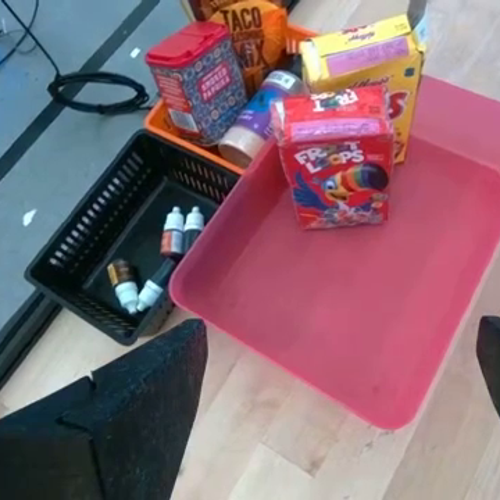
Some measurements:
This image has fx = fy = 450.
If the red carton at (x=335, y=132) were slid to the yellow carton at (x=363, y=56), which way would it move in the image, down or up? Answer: up
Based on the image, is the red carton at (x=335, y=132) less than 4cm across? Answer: No.
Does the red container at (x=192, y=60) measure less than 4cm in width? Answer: No.
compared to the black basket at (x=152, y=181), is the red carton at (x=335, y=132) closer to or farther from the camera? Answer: closer
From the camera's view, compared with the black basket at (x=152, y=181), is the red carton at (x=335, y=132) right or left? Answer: right
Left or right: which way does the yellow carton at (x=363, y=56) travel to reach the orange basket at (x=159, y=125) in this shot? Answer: left
